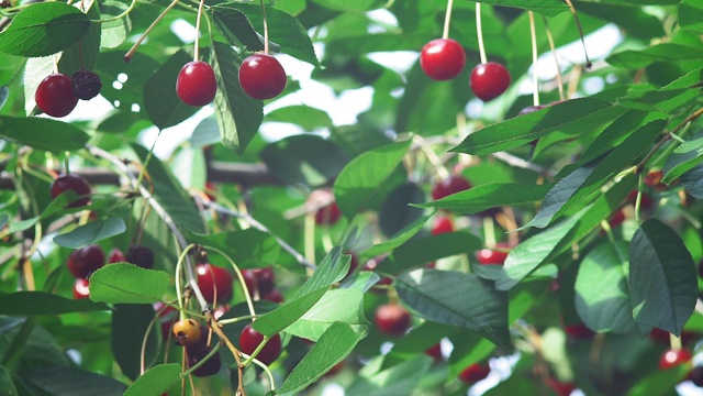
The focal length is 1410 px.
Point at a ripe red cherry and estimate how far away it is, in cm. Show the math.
Pixel: (197, 84)
Opposite edges: (197, 61), (197, 106)
Apparent span = 106 - 61 = 45 px
True span ≈ 1.9 cm
Depth = focal length · true span / apparent span = 1410 · 1.9 / 45 = 59.5 cm
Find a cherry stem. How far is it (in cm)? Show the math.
Pixel: (534, 61)
Opposite edges: (531, 11), (536, 105)
Apparent span = √((536 - 531)² + (105 - 11)²) = 94 px
True span ≈ 4.4 cm
Depth = focal length · true span / apparent span = 1410 · 4.4 / 94 = 66.0 cm
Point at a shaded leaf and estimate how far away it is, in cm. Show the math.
Pixel: (661, 277)
Opposite edges: (653, 219), (670, 332)
Apparent span = √((670 - 653)² + (332 - 219)²) = 114 px
True span ≈ 4.9 cm
Depth = focal length · true span / apparent span = 1410 · 4.9 / 114 = 60.6 cm
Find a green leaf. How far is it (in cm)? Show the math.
Pixel: (535, 124)
Opposite edges: (452, 149), (610, 102)
Apparent span = √((610 - 452)² + (149 - 102)²) = 165 px
True span ≈ 6.6 cm
Depth = focal length · true span / apparent span = 1410 · 6.6 / 165 = 56.4 cm
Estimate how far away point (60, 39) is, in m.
0.56
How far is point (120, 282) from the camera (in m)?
0.55
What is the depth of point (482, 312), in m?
0.66
